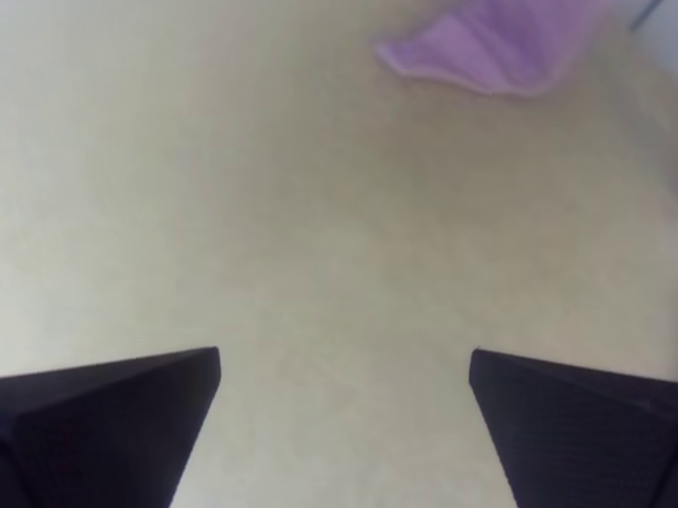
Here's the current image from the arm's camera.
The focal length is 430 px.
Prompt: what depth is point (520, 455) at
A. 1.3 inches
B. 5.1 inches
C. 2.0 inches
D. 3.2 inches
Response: D

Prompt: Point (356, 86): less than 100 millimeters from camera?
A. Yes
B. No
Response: B

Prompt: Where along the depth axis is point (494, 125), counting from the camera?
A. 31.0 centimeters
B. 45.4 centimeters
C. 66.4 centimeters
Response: A

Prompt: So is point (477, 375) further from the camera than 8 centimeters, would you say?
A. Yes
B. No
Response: A

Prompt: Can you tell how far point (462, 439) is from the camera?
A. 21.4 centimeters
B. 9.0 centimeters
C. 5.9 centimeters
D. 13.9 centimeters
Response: A

